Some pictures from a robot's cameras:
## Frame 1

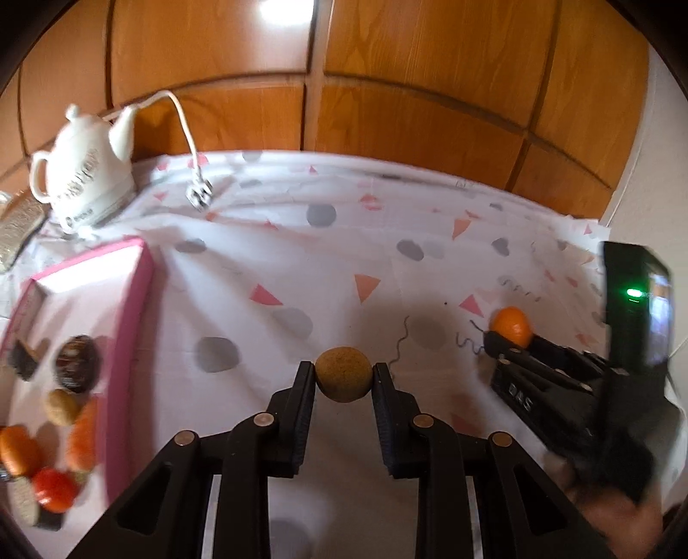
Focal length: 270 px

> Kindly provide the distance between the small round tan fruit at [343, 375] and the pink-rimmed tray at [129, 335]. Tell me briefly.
Looks like 5.6 inches.
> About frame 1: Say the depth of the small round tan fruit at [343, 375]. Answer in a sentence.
It's about 4.2 inches away.
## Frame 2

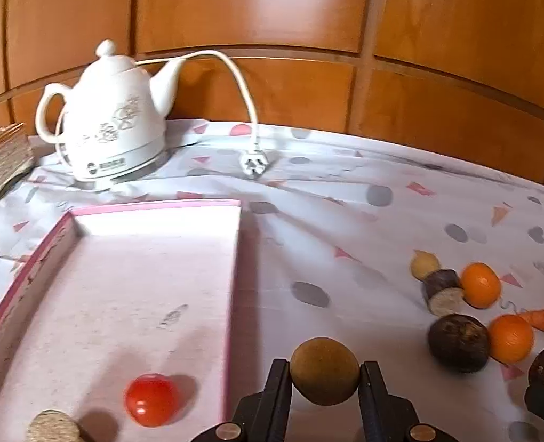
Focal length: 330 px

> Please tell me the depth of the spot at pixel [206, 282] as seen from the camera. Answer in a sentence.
I'd say 9.5 inches.
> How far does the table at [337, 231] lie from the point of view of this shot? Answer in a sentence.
It's 12.0 inches away.
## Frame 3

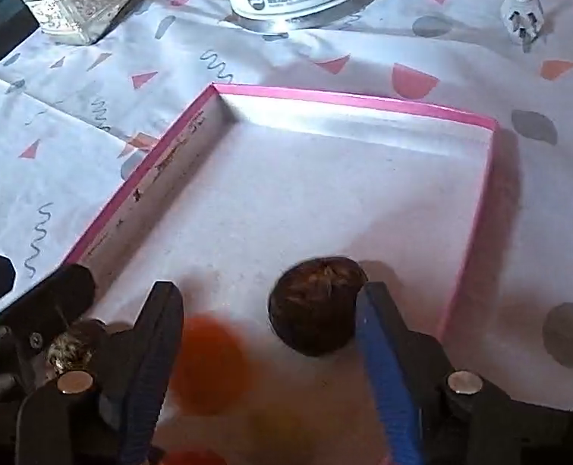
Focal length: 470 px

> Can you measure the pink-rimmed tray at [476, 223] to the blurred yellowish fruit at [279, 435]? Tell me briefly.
Looks like 4.7 inches.
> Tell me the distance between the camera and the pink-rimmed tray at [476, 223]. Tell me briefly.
Estimated at 7.2 inches.
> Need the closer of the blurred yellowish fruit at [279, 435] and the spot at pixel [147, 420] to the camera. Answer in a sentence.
That's the spot at pixel [147, 420].
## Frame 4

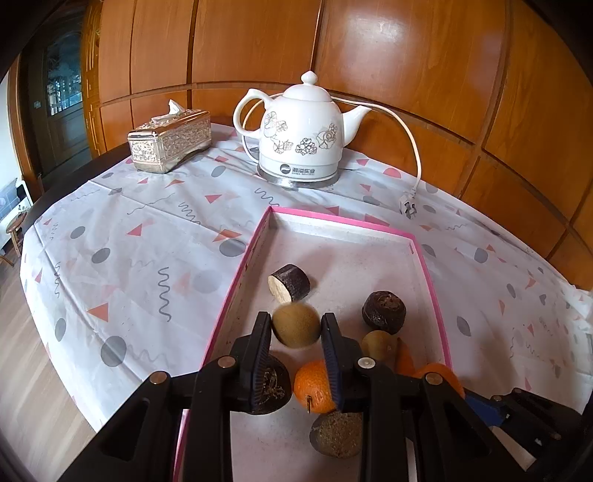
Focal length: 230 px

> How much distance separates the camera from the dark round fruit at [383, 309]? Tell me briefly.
Around 7.1 inches.
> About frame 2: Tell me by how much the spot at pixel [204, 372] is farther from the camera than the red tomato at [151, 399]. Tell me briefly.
Roughly 1.5 inches.
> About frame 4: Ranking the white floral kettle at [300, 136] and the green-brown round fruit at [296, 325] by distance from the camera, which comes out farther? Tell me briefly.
Probably the white floral kettle.
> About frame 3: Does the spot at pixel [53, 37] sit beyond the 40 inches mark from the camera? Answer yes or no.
no
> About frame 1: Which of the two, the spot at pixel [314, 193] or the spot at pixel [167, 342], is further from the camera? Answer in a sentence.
The spot at pixel [314, 193] lies farther out.
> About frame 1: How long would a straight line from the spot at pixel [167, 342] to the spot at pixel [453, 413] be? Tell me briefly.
Approximately 7.7 inches.
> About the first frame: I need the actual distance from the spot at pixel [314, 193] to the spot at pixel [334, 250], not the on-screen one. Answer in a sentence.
It's about 4.4 inches.
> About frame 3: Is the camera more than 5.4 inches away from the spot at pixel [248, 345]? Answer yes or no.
yes
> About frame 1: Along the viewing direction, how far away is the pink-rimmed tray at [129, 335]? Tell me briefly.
Roughly 5.1 inches.
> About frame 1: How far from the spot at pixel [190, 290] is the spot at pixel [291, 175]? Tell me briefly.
About 9.4 inches apart.
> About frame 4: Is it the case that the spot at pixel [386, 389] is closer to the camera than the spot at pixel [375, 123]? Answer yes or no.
yes
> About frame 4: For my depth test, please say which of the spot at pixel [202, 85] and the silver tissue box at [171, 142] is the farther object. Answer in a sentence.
The spot at pixel [202, 85] is further away.
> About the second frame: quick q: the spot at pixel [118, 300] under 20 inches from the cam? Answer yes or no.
yes
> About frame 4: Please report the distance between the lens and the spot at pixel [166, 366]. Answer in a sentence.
It's roughly 5.7 inches from the lens.
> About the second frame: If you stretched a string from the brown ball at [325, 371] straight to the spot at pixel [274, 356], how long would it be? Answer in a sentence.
That's roughly 3.8 inches.
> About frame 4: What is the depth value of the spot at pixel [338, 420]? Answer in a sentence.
The camera is 4.4 inches from the spot at pixel [338, 420].
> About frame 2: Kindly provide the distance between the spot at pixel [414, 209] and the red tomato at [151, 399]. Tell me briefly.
approx 12.9 inches
